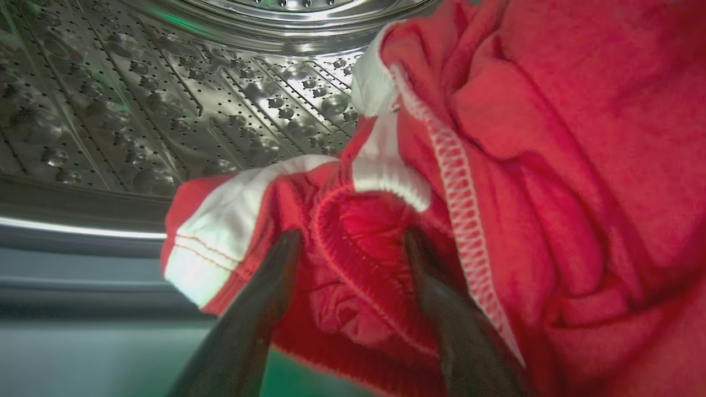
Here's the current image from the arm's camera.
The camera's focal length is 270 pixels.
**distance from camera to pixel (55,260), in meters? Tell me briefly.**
From the viewpoint of this photo, pixel (55,260) is 0.097 meters away.

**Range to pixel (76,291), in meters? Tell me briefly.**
From where the picture was taken, pixel (76,291) is about 0.096 meters away.

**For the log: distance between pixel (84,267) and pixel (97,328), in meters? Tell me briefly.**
The straight-line distance between pixel (84,267) and pixel (97,328) is 0.026 meters.

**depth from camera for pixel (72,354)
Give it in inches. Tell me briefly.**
From where the picture was taken, pixel (72,354) is about 3.4 inches away.

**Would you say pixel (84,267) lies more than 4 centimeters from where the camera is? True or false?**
True

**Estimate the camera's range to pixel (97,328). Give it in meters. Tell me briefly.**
Measured from the camera, pixel (97,328) is 0.092 meters away.

